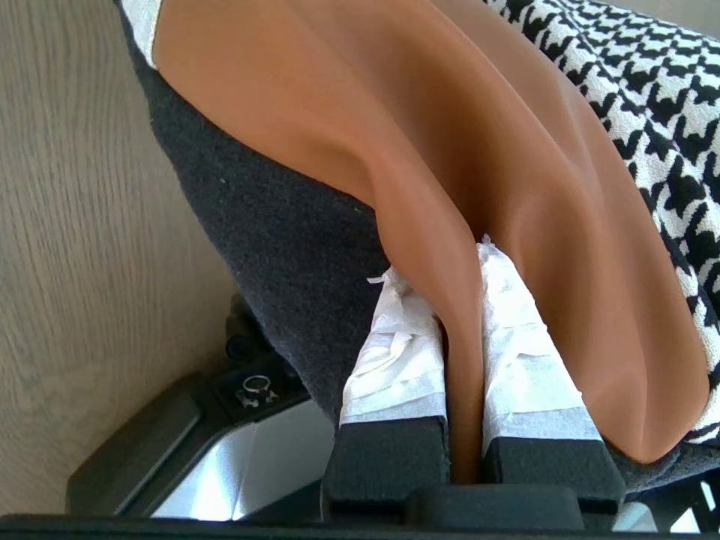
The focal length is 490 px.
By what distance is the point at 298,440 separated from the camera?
60.8 cm

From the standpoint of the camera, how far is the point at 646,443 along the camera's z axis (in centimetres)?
13.2

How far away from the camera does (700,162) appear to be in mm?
154

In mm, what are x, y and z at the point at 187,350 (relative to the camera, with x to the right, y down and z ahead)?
(-211, 100, 628)

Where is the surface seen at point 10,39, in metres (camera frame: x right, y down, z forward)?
(-0.298, -0.198, 0.452)

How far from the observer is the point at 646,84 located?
175mm

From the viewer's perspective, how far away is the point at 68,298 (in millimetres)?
534

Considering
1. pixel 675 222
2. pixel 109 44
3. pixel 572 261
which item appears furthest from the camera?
pixel 109 44

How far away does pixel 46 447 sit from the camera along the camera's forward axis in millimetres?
563

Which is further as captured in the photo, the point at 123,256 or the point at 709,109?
the point at 123,256

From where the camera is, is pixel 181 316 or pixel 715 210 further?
pixel 181 316

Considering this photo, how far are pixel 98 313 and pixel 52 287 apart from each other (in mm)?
51

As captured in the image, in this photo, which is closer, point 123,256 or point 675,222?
point 675,222

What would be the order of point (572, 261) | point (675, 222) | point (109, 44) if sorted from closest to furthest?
point (572, 261) < point (675, 222) < point (109, 44)

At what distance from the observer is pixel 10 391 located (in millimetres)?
527

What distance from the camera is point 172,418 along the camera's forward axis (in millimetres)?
573

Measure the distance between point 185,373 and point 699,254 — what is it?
1.976ft

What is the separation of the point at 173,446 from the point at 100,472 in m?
0.095

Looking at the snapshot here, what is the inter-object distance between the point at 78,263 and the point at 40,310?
58 mm

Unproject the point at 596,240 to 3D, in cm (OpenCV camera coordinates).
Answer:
(5.8, -0.7, 11.5)

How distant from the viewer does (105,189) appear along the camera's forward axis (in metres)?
0.525

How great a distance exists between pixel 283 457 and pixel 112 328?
0.246 m

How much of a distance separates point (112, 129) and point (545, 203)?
0.509m
